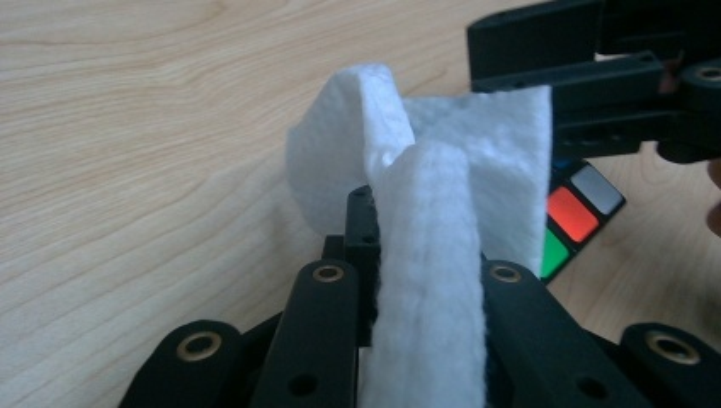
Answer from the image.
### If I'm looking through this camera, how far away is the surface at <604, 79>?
85 mm

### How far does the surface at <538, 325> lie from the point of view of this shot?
60 mm

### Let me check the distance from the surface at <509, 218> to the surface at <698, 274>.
183 mm

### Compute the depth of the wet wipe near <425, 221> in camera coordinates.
64 mm

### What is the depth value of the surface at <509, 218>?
85 mm

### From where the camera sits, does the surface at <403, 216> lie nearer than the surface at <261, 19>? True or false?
True

